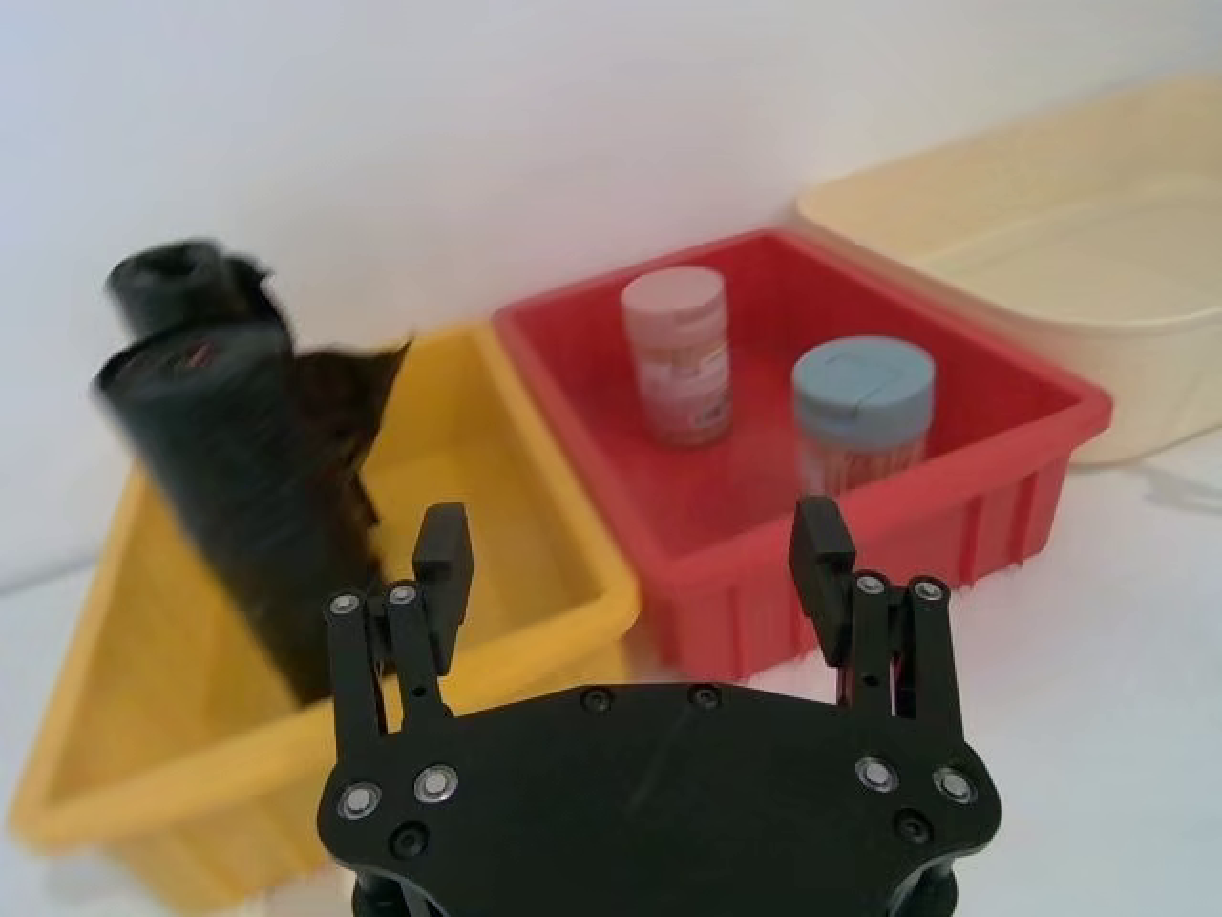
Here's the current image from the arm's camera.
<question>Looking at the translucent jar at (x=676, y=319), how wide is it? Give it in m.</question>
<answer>0.047 metres</answer>
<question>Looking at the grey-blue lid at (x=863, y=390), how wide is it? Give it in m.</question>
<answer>0.049 metres</answer>
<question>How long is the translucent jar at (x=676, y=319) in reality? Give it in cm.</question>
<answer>9.2 centimetres or so.</answer>
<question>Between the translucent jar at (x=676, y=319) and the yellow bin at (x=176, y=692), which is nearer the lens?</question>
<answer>The yellow bin, I think.</answer>
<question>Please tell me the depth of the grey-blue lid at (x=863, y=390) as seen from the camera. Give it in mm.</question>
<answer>Somewhere near 275 millimetres.</answer>
